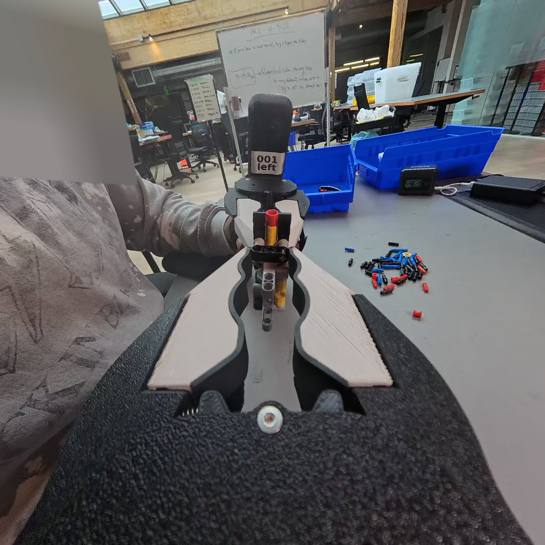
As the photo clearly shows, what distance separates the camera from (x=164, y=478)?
1.70 inches

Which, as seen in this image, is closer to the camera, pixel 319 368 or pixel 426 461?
pixel 426 461

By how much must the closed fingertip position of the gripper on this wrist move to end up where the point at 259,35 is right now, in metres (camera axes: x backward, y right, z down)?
(-1.727, -0.108, -1.935)

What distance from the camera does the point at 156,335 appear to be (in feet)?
0.252

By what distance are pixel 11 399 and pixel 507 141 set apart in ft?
18.031

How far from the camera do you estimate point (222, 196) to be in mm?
3301

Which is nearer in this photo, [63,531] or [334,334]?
[63,531]

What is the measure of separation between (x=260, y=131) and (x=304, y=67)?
243.5 cm

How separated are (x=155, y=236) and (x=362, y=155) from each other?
0.678m

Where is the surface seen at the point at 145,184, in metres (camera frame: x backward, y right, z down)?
(-0.397, -0.221, -0.152)

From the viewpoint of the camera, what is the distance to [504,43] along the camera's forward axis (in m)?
3.666

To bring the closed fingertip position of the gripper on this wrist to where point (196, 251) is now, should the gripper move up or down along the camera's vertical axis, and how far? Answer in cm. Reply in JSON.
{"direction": "up", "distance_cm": 2.4}

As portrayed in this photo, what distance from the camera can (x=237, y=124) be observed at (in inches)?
102.72

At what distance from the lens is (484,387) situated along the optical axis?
19.2 cm

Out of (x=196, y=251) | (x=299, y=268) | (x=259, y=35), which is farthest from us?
(x=259, y=35)

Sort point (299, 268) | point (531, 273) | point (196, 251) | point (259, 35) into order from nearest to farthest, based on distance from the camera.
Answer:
point (299, 268), point (531, 273), point (196, 251), point (259, 35)

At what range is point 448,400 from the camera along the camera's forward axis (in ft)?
0.195

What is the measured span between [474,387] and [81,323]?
35.2 centimetres

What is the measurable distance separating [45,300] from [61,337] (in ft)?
0.111

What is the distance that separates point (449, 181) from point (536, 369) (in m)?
0.561

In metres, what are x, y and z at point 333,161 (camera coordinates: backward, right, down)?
(-0.712, 0.191, -0.344)

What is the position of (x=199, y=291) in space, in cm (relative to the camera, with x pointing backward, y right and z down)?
(-9.7, -3.1, 0.8)

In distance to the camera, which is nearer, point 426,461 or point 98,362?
point 426,461

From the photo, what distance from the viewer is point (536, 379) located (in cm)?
19.1

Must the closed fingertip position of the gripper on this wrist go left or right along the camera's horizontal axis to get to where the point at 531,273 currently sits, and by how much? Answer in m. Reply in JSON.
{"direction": "right", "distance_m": 0.329}

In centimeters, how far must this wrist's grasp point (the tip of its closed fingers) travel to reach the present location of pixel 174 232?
32.1

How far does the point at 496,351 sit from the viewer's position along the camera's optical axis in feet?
0.706
